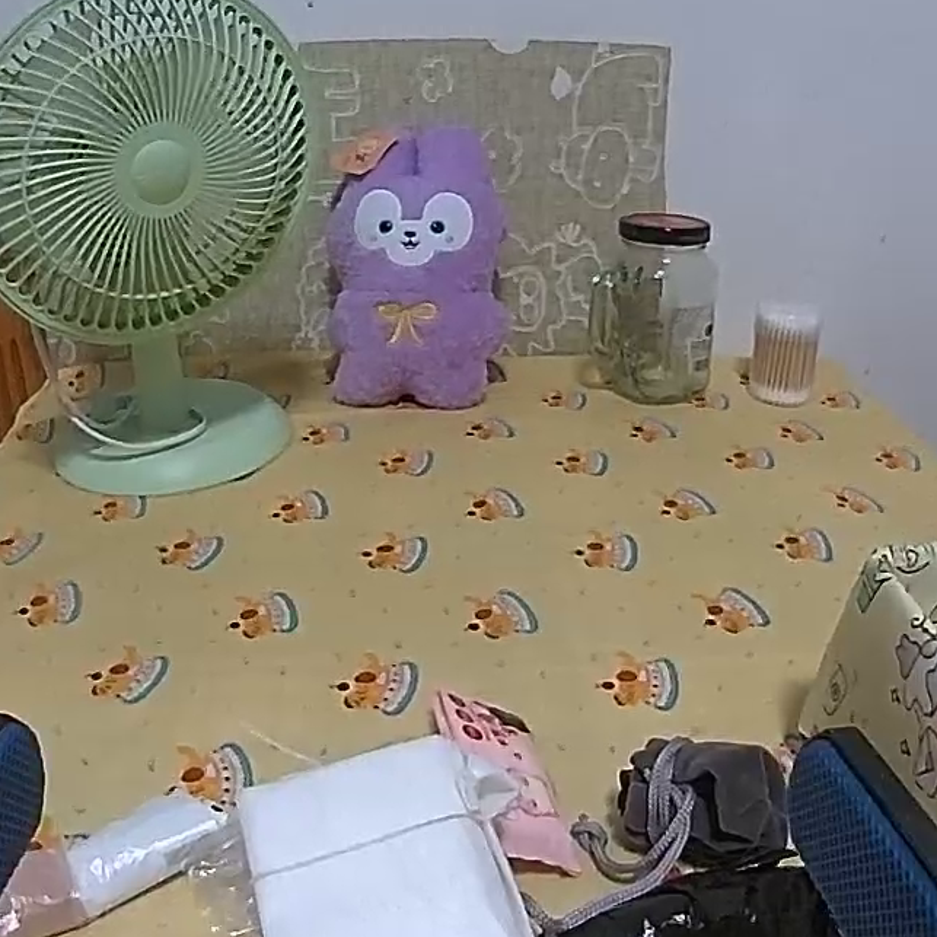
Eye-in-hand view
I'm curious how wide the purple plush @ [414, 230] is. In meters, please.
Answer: I'd estimate 0.122 meters.
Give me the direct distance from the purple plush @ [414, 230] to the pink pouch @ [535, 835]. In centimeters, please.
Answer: Straight line: 48.3 centimeters.
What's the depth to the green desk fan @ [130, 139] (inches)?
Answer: It's about 17.3 inches away.
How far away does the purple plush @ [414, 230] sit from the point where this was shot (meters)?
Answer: About 0.664 meters.
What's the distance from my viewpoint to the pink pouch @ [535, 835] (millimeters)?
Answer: The camera is 292 millimeters from the pink pouch @ [535, 835].
